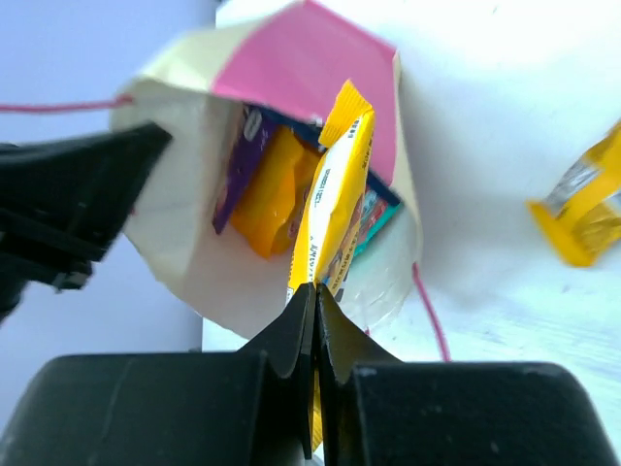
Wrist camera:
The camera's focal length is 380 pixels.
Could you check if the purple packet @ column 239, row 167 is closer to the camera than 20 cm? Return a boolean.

false

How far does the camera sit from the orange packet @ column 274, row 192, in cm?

32.5 cm

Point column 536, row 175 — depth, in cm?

28.7 cm

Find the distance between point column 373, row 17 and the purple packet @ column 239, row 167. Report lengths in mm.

244 mm

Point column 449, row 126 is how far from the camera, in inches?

13.6 in

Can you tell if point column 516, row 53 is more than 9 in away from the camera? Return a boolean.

true

